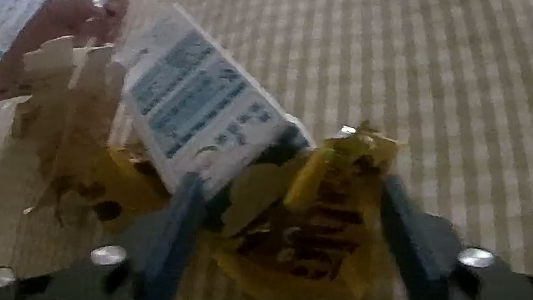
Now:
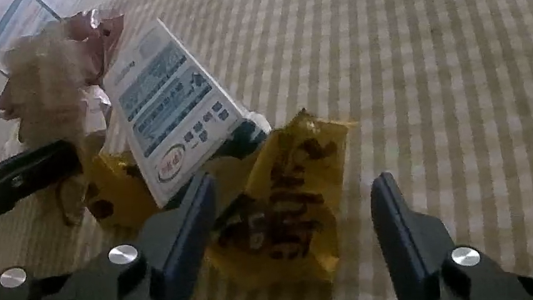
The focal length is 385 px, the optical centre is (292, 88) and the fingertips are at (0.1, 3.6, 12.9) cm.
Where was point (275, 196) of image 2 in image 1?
[312, 209]
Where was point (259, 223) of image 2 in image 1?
[292, 237]
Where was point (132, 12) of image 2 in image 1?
out of view
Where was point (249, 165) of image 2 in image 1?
[289, 175]
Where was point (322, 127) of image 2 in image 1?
[378, 142]
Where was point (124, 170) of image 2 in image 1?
[134, 168]
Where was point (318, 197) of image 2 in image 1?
[358, 215]
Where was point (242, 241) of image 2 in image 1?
[266, 253]
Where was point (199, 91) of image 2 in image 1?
[231, 88]
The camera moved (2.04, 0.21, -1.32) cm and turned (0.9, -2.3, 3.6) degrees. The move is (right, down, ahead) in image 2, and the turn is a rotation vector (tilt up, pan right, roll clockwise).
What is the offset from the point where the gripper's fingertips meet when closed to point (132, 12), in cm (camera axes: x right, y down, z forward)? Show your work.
In image 1: out of view, so can't triangulate
Estimated depth ~ 31.9 cm
Right of the camera ~ -14.3 cm
Down from the camera ~ -6.8 cm
Offset = (right, down, depth) - fingertips = (-14.3, -6.8, 31.9) - (0.1, 3.6, 12.9) = (-14.4, -10.4, 19.0) cm
Would the fingertips close on that exact spot? no
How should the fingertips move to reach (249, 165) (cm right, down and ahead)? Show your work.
In image 1: (289, 175)
Lens distortion: small
Corrected for the turn = (289, 175) rotated by (-0.9, 2.3, -3.6) degrees = (310, 181)
Shift in x = 310 - 249 = 61 px
Pixels from centre = 310 - 292 = 18 px
Depth = (focal length * move right - pixels from centre * move ahead) / shift = (385 * 2.04 - 18 * (-1.32)) / 61 = (785.4 - (-23.76)) / 61 = 809.16 / 61 = 13.3 cm
Right of the camera = (x - centre x) * depth / focal length = (249 - 292) * 13.3 / 385 = -1.5 cm
Down from the camera = (y - centre y) * depth / focal length = (165 - 88) * 13.3 / 385 = 2.7 cm
Offset = (right, down, depth) - fingertips = (-1.5, 2.7, 13.3) - (0.1, 3.6, 12.9) = (-1.6, -0.9, 0.4) cm
Would the fingertips close on that exact spot? maybe
